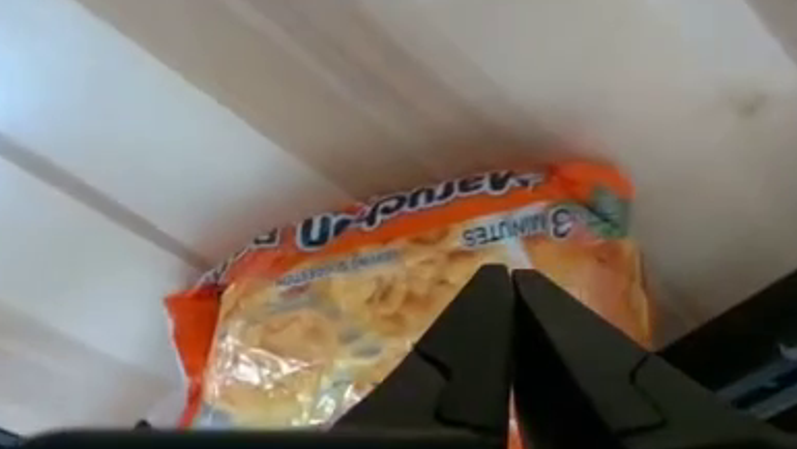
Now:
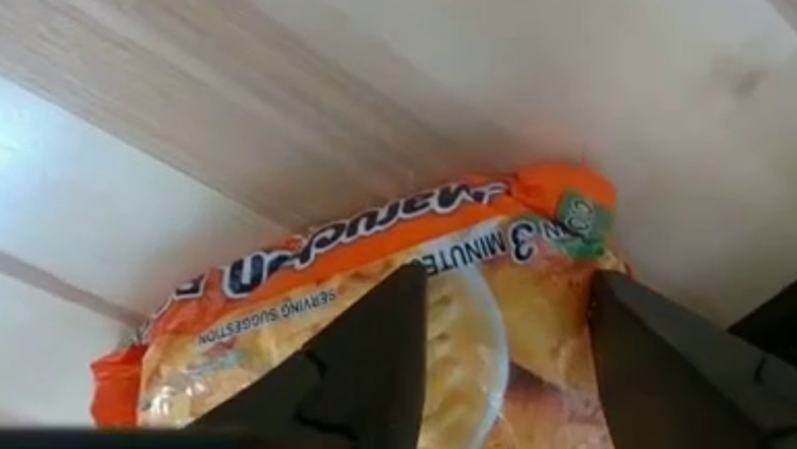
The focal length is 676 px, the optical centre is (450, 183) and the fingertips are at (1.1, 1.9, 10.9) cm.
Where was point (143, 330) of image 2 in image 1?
[221, 271]
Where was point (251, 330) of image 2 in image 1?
[323, 277]
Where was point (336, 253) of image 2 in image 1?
[399, 220]
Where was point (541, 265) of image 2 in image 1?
[575, 243]
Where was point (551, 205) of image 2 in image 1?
[585, 196]
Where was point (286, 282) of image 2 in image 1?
[354, 240]
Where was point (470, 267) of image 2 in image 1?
[515, 240]
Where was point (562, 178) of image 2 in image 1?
[594, 175]
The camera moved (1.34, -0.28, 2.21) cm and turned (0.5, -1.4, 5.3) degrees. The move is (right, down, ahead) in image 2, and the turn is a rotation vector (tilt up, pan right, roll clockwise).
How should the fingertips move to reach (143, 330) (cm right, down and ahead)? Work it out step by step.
Match in image 1: (221, 271)
Lens distortion: small
Without the rotation = (221, 271) rotated by (-0.5, 1.4, -5.3) degrees = (248, 296)
Disparity in x = 248 - 143 = 105 px
Pixels from centre = 248 - 450 = -202 px
Depth = (focal length * move right - pixels from centre * move ahead) / disparity = (676 * 1.34 - (-202) * 2.21) / 105 = (905.84 - (-446.42)) / 105 = 1352.26 / 105 = 12.9 cm
Right of the camera = (x - centre x) * depth / focal length = (143 - 450) * 12.9 / 676 = -5.9 cm
Down from the camera = (y - centre y) * depth / focal length = (330 - 183) * 12.9 / 676 = 2.8 cm
Offset = (right, down, depth) - fingertips = (-5.9, 2.8, 12.9) - (1.1, 1.9, 10.9) = (-7.0, 0.9, 2.0) cm
If I closed now, would that point be between the fingertips? no
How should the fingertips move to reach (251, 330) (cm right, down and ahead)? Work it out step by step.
Match in image 1: (323, 277)
Lens distortion: small
Without the rotation = (323, 277) rotated by (-0.5, 1.4, -5.3) degrees = (349, 293)
Disparity in x = 349 - 251 = 98 px
Pixels from centre = 349 - 450 = -101 px
Depth = (focal length * move right - pixels from centre * move ahead) / disparity = (676 * 1.34 - (-101) * 2.21) / 98 = (905.84 - (-223.21)) / 98 = 1129.05 / 98 = 11.5 cm
Right of the camera = (x - centre x) * depth / focal length = (251 - 450) * 11.5 / 676 = -3.4 cm
Down from the camera = (y - centre y) * depth / focal length = (330 - 183) * 11.5 / 676 = 2.5 cm
Offset = (right, down, depth) - fingertips = (-3.4, 2.5, 11.5) - (1.1, 1.9, 10.9) = (-4.5, 0.6, 0.6) cm
If I closed now, would that point be between the fingertips? maybe
